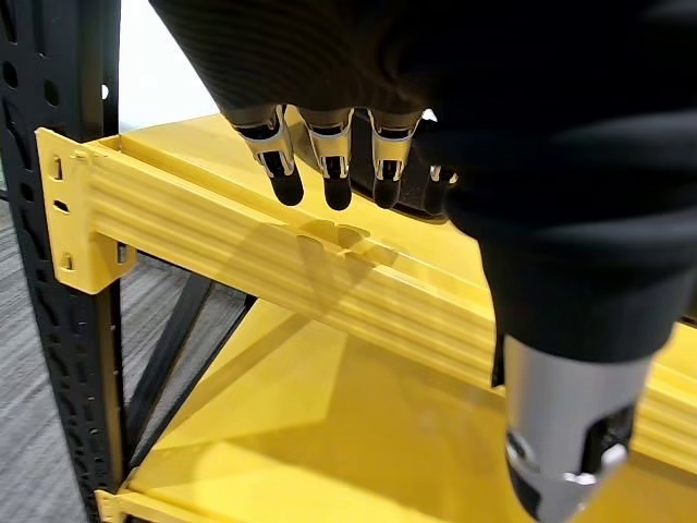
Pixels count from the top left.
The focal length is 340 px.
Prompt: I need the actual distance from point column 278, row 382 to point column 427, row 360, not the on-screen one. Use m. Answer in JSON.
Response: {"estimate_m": 0.323}

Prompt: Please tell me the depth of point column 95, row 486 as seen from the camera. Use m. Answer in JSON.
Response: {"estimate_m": 0.361}

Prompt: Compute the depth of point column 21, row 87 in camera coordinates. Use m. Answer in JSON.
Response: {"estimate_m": 0.152}

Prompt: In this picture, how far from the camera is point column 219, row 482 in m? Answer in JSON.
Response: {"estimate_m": 0.351}

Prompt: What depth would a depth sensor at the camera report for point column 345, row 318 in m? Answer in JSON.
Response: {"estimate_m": 0.171}

